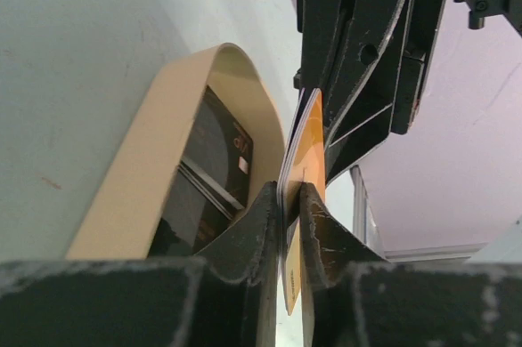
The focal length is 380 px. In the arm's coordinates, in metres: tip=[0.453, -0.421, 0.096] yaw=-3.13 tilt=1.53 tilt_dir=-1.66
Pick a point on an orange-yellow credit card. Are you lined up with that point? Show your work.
Orange-yellow credit card: at (303, 168)
Where the gripper would land, going straight down: (123, 219)
Gap right in the image: about -0.004 m
Gap up in the image: about 0.005 m
Image right, in the arm's axes = (cos(yaw), sin(yaw)) = (cos(-3.13), sin(-3.13)) = (-1.000, -0.012)
Image up, in the arm's axes = (-sin(yaw), cos(yaw)) = (0.012, -1.000)
Move = gap right * image right + gap up * image up = -0.004 * (-1.000, -0.012) + 0.005 * (0.012, -1.000) = (0.004, -0.005) m
New position = tip + move = (0.453, -0.421) + (0.004, -0.005) = (0.457, -0.426) m
Length of the move = sqrt(0.004^2 + (-0.005)^2) = 0.006 m
Lined up (within 0.02 m)? 0.006 < 0.02, so yes
